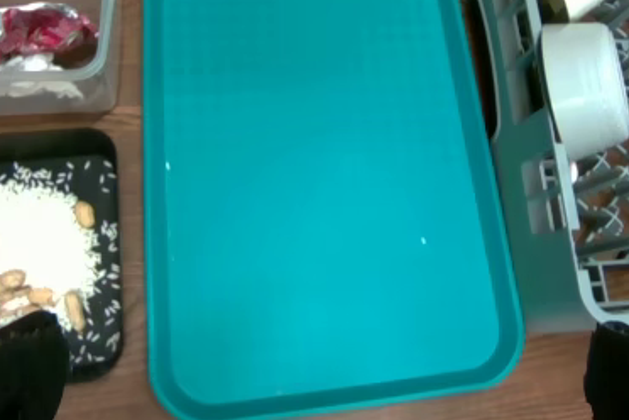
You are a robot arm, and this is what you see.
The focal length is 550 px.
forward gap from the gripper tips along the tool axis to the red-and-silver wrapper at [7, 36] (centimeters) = 34.2
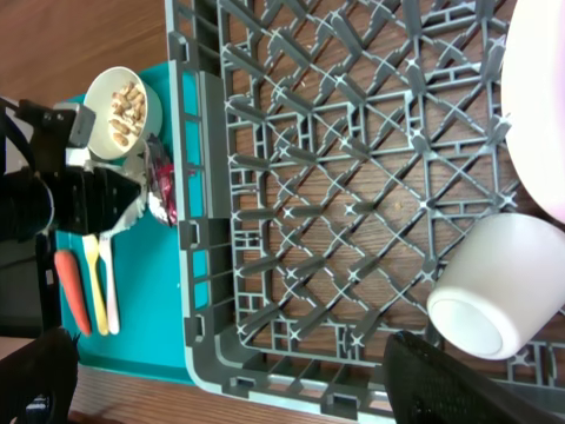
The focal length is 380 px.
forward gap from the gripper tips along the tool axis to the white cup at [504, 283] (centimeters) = 12.4
